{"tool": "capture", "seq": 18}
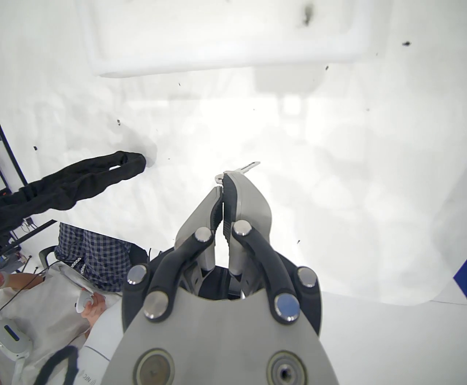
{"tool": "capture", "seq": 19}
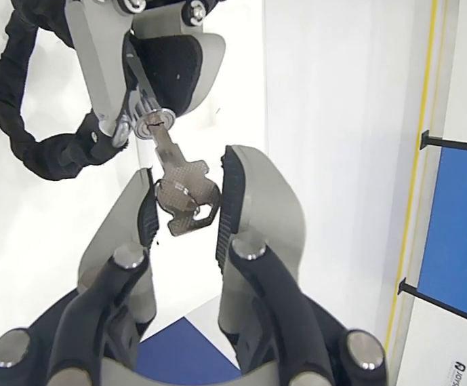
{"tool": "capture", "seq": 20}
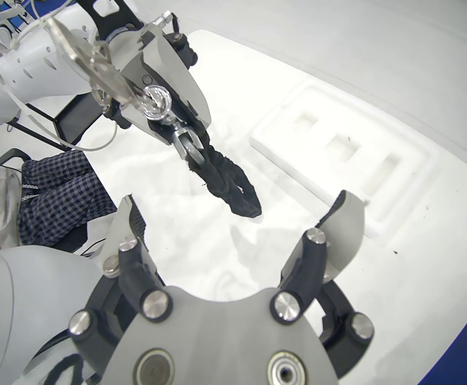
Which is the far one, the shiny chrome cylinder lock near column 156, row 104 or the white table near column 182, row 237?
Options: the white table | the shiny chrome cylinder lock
the white table
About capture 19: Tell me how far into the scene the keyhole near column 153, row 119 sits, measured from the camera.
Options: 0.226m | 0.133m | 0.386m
0.133m
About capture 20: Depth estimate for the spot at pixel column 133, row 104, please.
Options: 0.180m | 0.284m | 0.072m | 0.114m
0.114m
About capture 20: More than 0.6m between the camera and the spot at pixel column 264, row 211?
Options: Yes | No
No
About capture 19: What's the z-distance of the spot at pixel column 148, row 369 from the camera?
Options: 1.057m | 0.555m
0.555m
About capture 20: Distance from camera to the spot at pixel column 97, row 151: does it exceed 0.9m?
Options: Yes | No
No
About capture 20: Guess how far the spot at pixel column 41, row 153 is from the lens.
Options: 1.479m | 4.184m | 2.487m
1.479m
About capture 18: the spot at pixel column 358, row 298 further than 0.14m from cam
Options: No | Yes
Yes
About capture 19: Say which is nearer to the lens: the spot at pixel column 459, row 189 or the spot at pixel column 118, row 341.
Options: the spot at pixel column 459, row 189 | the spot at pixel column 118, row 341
the spot at pixel column 118, row 341
